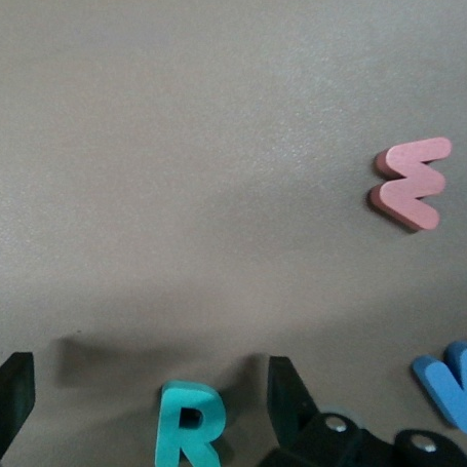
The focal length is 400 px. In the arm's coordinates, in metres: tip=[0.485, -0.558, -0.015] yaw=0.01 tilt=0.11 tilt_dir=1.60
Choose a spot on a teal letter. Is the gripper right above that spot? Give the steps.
Teal letter: pixel (177, 436)
Where the gripper would land: (151, 375)
Gap right in the picture ≈ 0.010 m
Gap up in the picture ≈ -0.018 m
Picture right, in the arm's axes = (cos(yaw), sin(yaw)) = (cos(0.01), sin(0.01)) = (1.000, 0.010)
Picture up, in the arm's axes = (-sin(yaw), cos(yaw)) = (-0.010, 1.000)
Move = gap right × picture right + gap up × picture up = 0.010 × (1.000, 0.010) + (-0.018) × (-0.010, 1.000) = (0.010, -0.018) m
Target = tip + move = (0.485, -0.558) + (0.010, -0.018) = (0.495, -0.576) m
Length of the move = √(0.010² + (-0.018)²) = 0.021 m
Lined up (within 0.02 m)? 0.021 ≥ 0.02, so no
